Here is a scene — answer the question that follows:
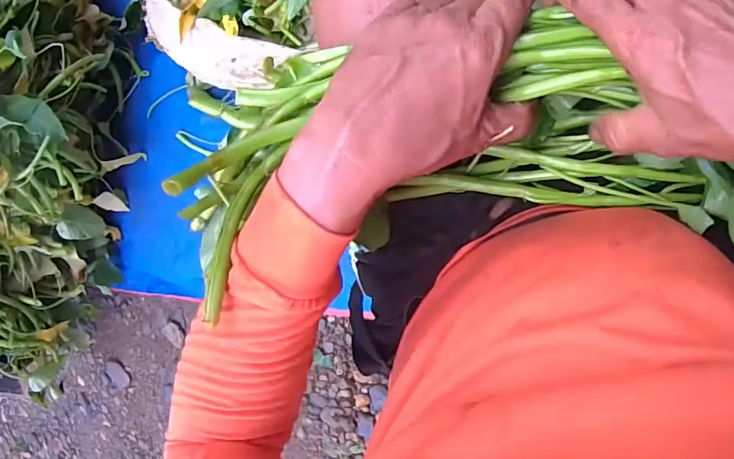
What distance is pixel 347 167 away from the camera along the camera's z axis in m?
0.271

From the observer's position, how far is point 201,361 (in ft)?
0.951

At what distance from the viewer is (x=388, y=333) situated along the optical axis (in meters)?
0.429

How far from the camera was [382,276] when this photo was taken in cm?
43.4

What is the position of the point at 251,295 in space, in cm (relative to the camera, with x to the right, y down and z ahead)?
(-6.9, 3.6, 29.2)

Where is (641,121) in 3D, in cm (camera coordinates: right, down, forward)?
(15.4, -6.6, 26.0)

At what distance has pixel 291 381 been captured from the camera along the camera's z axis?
0.325 m

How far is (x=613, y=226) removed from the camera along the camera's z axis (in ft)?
0.969

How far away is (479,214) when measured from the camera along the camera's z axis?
38.9 cm

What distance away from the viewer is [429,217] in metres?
0.401

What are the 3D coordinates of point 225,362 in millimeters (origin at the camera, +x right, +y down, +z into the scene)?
(-89, 74, 290)

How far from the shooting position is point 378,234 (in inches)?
15.97
